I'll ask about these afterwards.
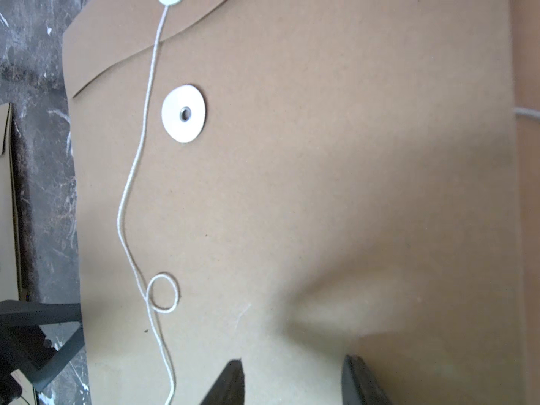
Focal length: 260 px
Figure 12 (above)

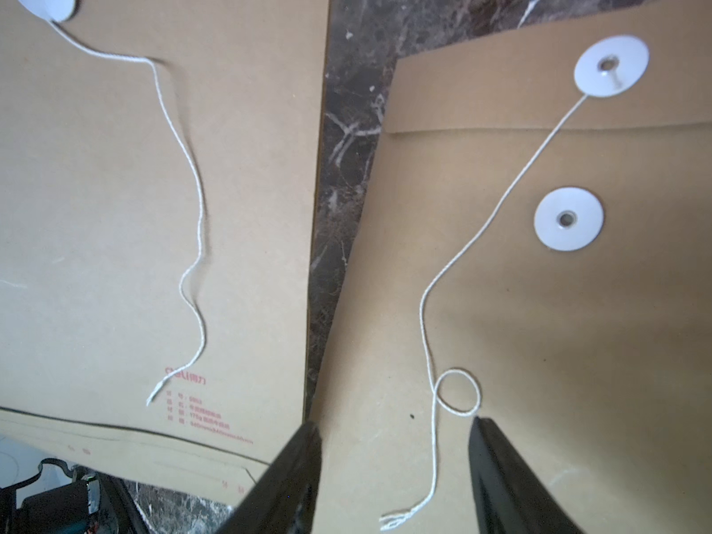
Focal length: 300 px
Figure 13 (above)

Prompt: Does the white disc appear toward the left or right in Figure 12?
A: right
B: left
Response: B: left

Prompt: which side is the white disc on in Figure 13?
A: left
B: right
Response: B: right

